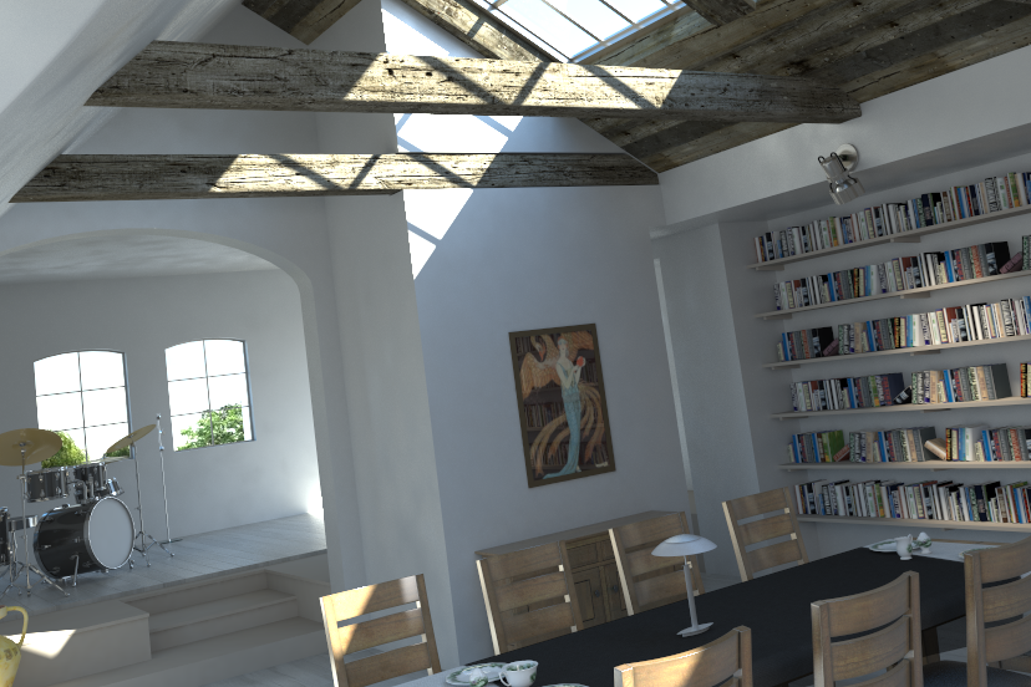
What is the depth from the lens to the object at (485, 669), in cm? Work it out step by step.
Edge pixels: (444, 678), (502, 670)
True size across the view ≈ 20.7 cm
Apparent size = √((502 − 444)² + (678 − 670)²) = 59 px
Focal length ≈ 1100 px
Depth = focal length × true size / apparent size = 1100 × 20.7 / 59 = 385.9 cm
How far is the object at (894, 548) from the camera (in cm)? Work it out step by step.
Edge pixels: (869, 546), (921, 549)
True size across the view ≈ 25.1 cm
Apparent size = √((921 − 869)² + (549 − 546)²) = 52 px
Depth = focal length × true size / apparent size = 1100 × 25.1 / 52 = 531.0 cm
